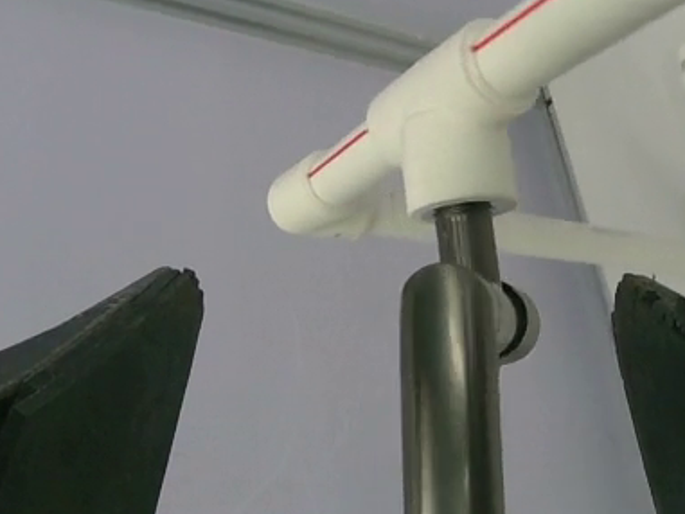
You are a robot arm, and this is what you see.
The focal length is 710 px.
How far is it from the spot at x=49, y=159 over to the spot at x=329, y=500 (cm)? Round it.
32 cm

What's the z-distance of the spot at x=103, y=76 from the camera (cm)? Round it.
58 cm

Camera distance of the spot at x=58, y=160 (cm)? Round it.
53 cm

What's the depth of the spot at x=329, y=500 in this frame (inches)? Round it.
21 in

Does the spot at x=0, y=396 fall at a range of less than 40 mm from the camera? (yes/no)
no

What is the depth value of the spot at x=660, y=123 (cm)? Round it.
61 cm

